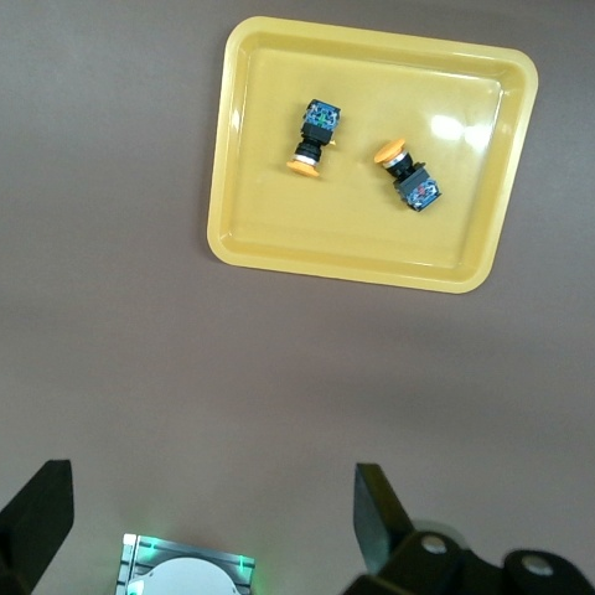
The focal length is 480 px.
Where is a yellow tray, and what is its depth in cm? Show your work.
Pixel: (454, 98)
Edges: (216, 136), (513, 175)
Span in pixels = sqrt((513 - 216)**2 + (175 - 136)**2) = 300 px
True span ~ 33.4 cm
Depth = focal length * true span / span in pixels = 480 * 33.4 / 300 = 53.4 cm
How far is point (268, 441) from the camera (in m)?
0.65
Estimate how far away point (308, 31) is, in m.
0.50
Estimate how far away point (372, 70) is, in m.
0.53
